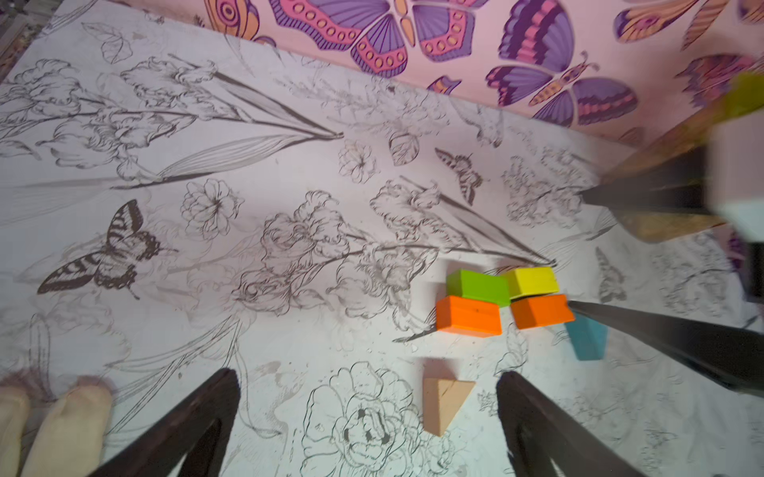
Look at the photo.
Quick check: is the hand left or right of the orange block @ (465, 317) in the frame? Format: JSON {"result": "left"}
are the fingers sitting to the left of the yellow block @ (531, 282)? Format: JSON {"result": true}
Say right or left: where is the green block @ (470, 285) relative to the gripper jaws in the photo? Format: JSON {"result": "right"}
